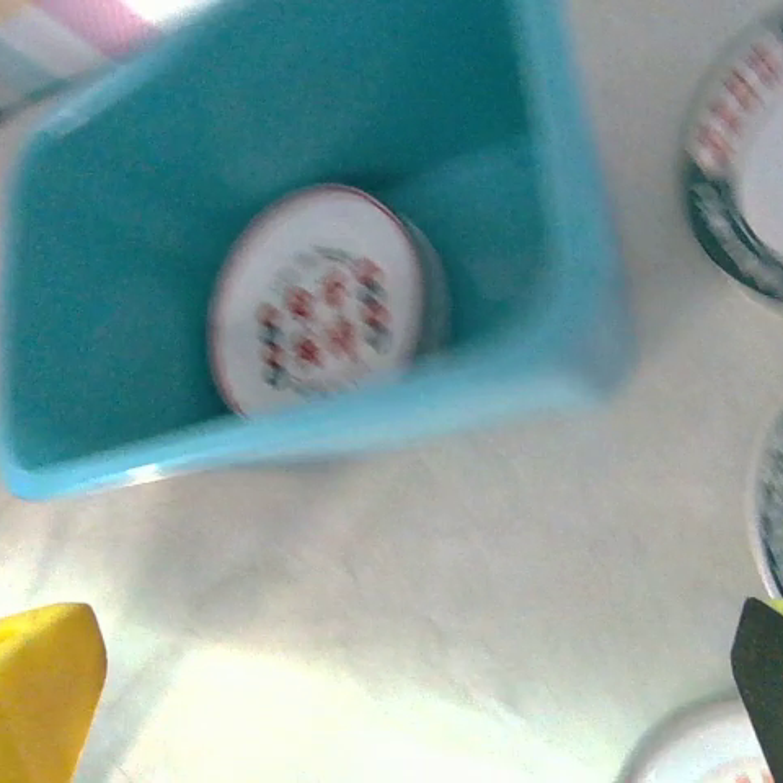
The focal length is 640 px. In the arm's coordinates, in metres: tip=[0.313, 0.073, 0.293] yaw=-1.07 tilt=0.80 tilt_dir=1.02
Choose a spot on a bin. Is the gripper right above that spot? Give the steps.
Bin: pixel (106, 180)
Spot straight below the gripper: (662, 560)
Offset right in the picture ≈ -0.299 m
Offset up in the picture ≈ 0.241 m
Picture right, in the arm's axes = (cos(yaw), sin(yaw)) = (cos(-1.07), sin(-1.07)) = (0.480, -0.877)
Picture up, in the arm's axes = (-sin(yaw), cos(yaw)) = (0.877, 0.480)
Move = offset right · picture right + offset up · picture up = -0.299 · (0.480, -0.877) + 0.241 · (0.877, 0.480) = (0.068, 0.378) m
Goal = tip + move = (0.313, 0.073) + (0.068, 0.378) = (0.381, 0.451) m
Distance to move = √(0.068² + 0.378²) = 0.384 m
Lined up (within 0.02 m)? 0.384 ≥ 0.02, so no
